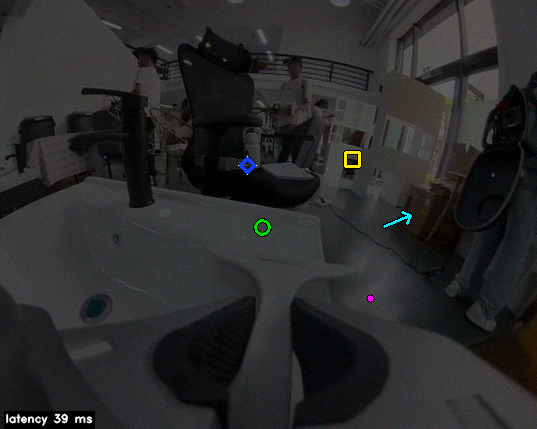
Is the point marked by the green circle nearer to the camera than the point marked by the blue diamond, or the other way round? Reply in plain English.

The point marked by the green circle is nearer the lens.

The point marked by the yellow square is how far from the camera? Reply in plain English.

The depth is 4.18 meters.

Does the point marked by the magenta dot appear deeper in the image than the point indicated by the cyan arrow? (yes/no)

no

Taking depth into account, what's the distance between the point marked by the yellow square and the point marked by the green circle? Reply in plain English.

Roughly 4.82 meters in a straight line.

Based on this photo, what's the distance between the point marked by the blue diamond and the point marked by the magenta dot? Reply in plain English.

I get 0.93 meters.

